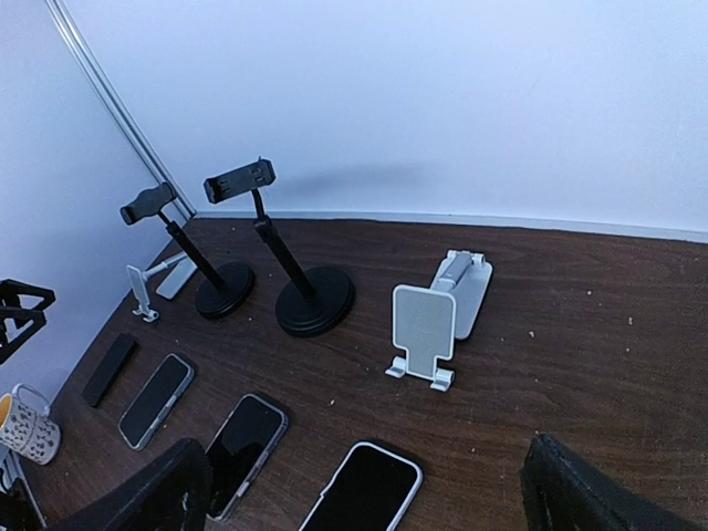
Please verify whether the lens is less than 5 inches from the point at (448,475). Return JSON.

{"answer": false}

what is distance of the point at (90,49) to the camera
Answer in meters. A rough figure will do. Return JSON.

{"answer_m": 0.59}

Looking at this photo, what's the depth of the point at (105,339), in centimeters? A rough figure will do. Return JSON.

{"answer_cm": 63}

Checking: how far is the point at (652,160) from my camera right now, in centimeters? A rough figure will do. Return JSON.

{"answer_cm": 34}

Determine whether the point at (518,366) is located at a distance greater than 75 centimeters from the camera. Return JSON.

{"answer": false}

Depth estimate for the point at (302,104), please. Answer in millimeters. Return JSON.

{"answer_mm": 519}

